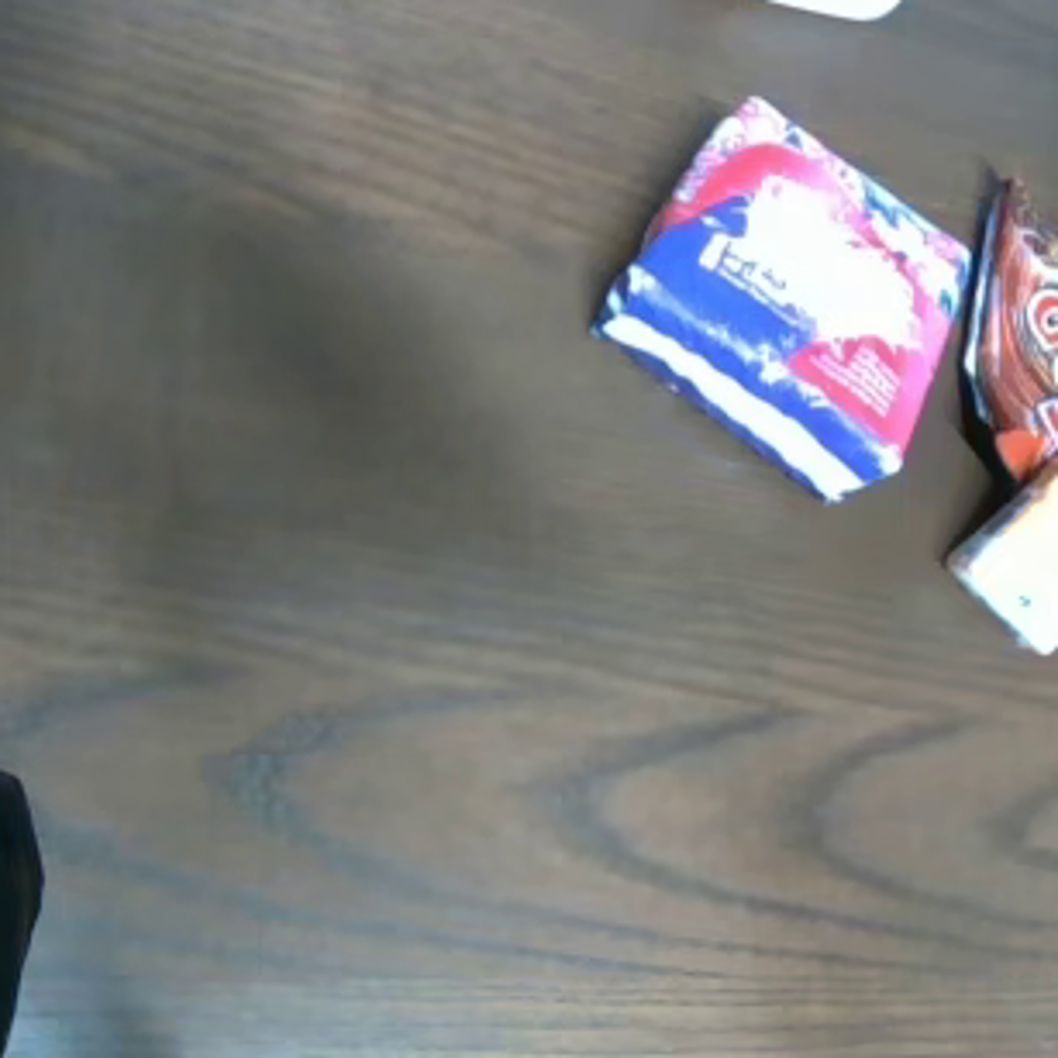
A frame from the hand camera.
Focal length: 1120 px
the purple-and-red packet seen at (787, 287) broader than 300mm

No.

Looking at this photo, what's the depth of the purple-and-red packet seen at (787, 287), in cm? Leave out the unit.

45

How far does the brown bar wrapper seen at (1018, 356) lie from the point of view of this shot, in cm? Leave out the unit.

51

